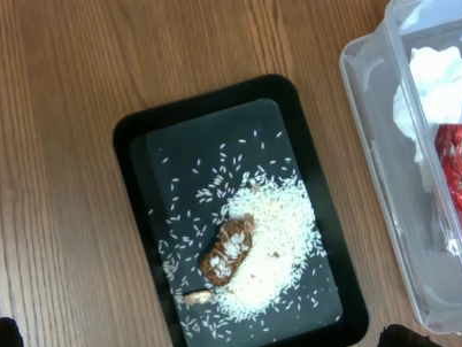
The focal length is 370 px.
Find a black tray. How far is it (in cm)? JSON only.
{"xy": [175, 133], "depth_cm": 39.6}
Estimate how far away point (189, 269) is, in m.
0.389
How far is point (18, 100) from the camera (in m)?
0.398
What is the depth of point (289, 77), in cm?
40.6
